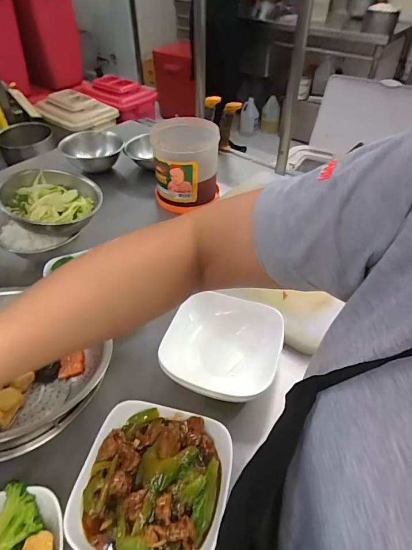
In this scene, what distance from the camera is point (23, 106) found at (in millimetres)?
1746

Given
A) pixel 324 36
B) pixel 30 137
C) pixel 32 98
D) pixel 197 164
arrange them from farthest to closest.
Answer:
pixel 324 36, pixel 32 98, pixel 30 137, pixel 197 164

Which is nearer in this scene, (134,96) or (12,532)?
(12,532)

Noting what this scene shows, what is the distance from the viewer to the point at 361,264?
8.80 inches

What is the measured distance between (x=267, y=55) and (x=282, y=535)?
2849 millimetres

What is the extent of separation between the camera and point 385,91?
41.55 inches

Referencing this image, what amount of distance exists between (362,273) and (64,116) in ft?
6.48

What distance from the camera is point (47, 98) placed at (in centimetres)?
187.1

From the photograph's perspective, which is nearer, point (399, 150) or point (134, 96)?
point (399, 150)

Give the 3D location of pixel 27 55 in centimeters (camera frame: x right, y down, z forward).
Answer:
(-100.3, -122.9, 201.5)

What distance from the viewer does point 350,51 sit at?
2160 millimetres

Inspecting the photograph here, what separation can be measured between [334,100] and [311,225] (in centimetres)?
102.7

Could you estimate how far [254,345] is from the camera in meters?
0.47

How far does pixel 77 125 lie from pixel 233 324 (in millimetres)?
1715

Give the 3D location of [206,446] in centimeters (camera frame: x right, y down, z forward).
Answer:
(0.1, 18.9, 39.7)

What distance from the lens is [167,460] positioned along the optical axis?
36.6 cm

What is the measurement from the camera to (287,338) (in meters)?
0.52

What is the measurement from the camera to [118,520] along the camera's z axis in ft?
1.12

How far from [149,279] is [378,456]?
0.605ft

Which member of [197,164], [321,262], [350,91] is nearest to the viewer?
[321,262]

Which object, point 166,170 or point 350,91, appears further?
point 350,91

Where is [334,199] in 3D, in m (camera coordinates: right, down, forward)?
(0.080, -0.047, 0.224)

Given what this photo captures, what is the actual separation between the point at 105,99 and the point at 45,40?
1.453 ft
